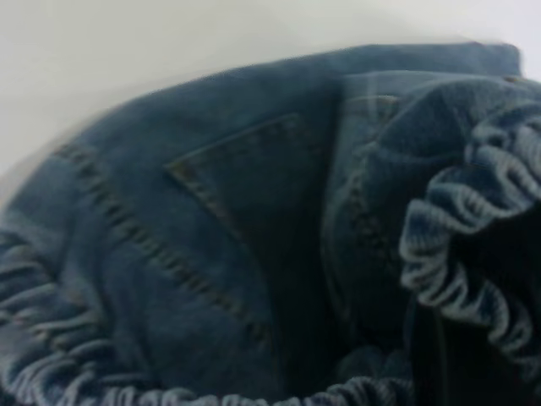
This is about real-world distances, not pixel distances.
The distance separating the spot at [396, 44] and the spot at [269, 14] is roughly 110 millimeters.
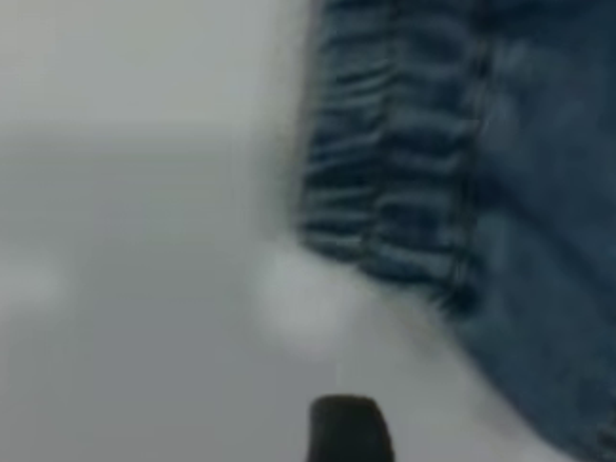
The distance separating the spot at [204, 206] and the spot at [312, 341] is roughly 44 millimeters.
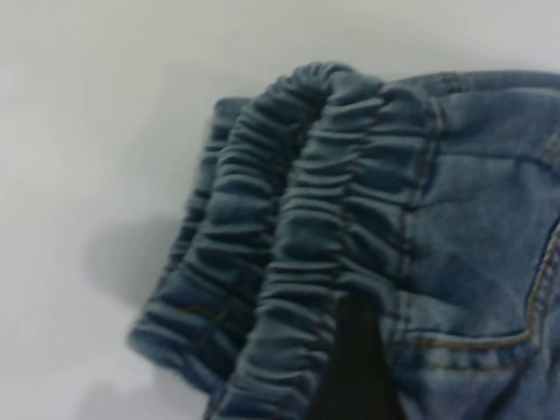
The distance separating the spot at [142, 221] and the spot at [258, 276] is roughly 57 millimeters.
